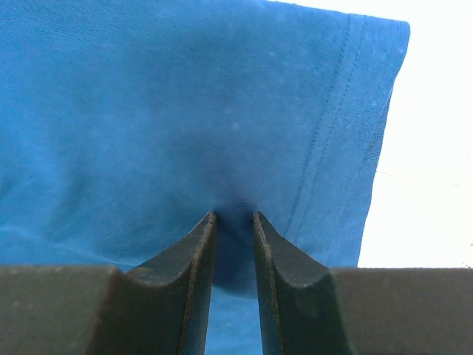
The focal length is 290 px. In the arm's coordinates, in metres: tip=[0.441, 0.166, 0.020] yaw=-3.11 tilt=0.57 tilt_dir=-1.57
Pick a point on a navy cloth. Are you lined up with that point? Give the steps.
Navy cloth: pixel (153, 114)
Where the gripper would land: (234, 215)
Gap right in the picture ~ -0.037 m
Gap up in the picture ~ 0.052 m
Picture right, in the arm's axes = (cos(yaw), sin(yaw)) = (cos(-3.11), sin(-3.11)) = (-1.000, -0.032)
Picture up, in the arm's axes = (-sin(yaw), cos(yaw)) = (0.032, -1.000)
Move = gap right * picture right + gap up * picture up = -0.037 * (-1.000, -0.032) + 0.052 * (0.032, -1.000) = (0.039, -0.051) m
Goal = tip + move = (0.441, 0.166) + (0.039, -0.051) = (0.480, 0.115) m
Length of the move = sqrt(0.039**2 + (-0.051)**2) = 0.064 m
Lined up (within 0.02 m)? 0.064 >= 0.02, so no
